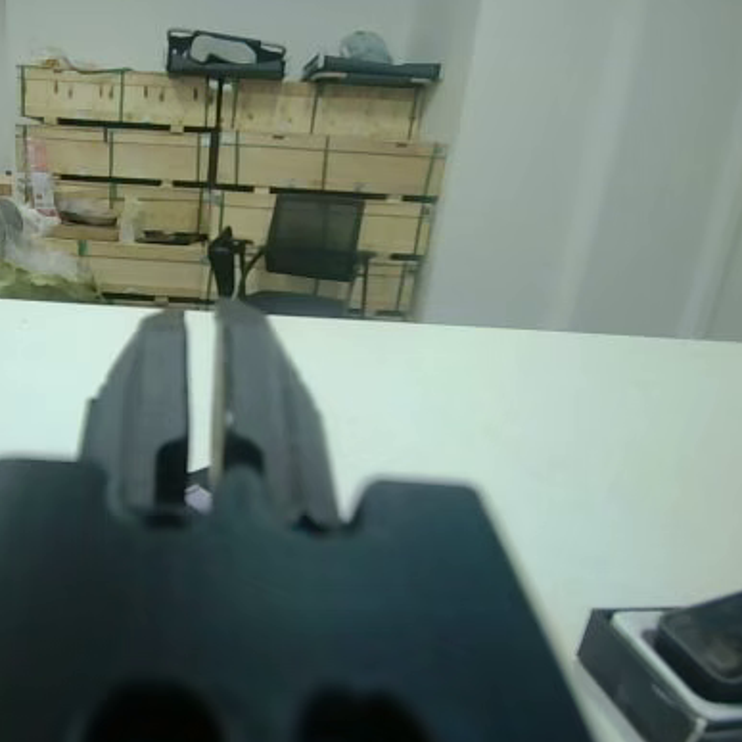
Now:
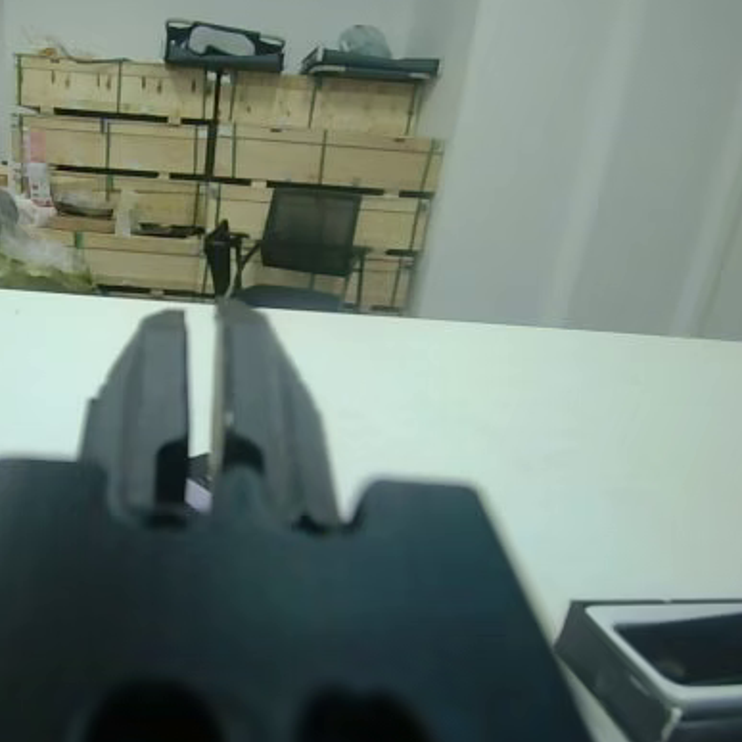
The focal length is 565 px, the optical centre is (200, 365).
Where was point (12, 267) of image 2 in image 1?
[17, 276]
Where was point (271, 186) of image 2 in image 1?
[274, 193]
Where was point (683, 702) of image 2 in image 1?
[707, 712]
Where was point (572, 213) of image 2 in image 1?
[576, 216]
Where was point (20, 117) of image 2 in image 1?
[23, 128]
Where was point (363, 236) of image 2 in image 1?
[366, 241]
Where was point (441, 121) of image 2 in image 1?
[443, 126]
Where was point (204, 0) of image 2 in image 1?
[205, 9]
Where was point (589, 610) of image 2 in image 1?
[615, 618]
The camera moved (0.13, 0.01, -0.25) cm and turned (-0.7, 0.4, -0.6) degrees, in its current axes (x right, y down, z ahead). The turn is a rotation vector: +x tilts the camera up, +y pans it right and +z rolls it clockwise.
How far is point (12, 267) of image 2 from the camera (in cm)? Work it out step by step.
Match in image 1: (17, 276)
Lens distortion: small
Without the rotation = (17, 276) rotated by (0.7, -0.4, 0.6) degrees = (13, 267)
Parallax in x = 13 - 12 = 1 px, too small to triangulate
Depth ~ 248.6 cm
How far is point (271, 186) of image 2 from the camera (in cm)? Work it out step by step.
Match in image 1: (274, 193)
Lens distortion: small
Without the rotation = (274, 193) rotated by (0.7, -0.4, 0.6) degrees = (272, 186)
Parallax in x = 272 - 271 = 1 px, too small to triangulate
Depth ~ 289.9 cm
